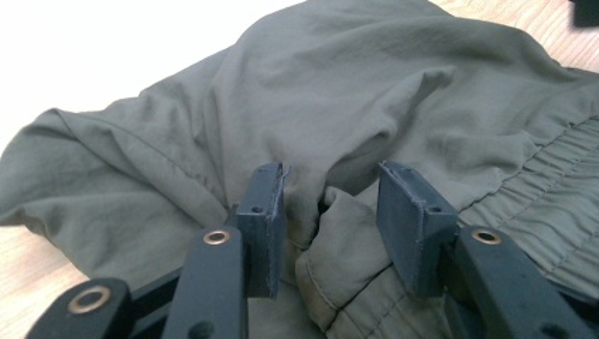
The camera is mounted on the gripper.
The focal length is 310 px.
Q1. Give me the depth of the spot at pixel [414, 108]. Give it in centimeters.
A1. 17 centimeters.

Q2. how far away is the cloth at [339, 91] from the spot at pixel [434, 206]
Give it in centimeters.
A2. 11 centimeters.

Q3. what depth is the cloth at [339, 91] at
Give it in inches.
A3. 7 inches.

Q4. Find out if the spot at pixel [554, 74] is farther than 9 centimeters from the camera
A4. Yep.

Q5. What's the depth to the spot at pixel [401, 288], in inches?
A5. 4 inches.

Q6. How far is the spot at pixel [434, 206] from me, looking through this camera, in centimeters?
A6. 7 centimeters.

